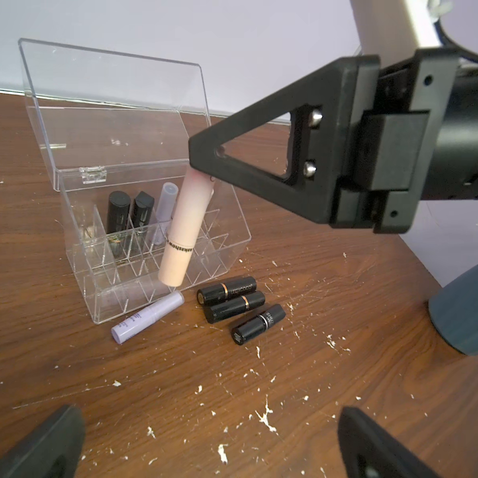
| jaw tips to the beige-pink lipstick seen at (183, 236) forward along the tool axis | 4 inches |
| the beige-pink lipstick seen at (183, 236) left/right of gripper | left |
| EE-frame vertical error the beige-pink lipstick seen at (183, 236) | 1 inch up |
